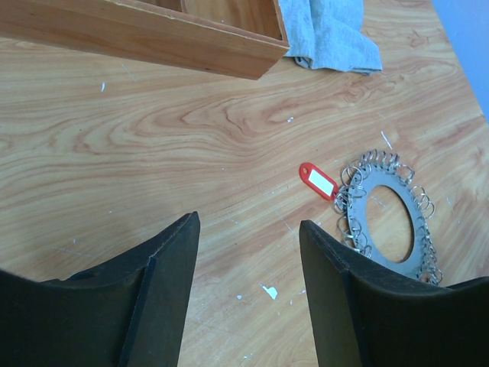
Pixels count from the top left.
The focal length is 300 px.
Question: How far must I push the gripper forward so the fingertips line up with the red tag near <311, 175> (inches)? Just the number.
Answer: 4.3

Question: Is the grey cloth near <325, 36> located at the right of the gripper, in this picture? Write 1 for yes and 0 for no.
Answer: 1

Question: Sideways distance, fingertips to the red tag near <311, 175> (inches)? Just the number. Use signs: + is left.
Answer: -2.3

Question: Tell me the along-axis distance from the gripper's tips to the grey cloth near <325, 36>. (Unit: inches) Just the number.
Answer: 9.8

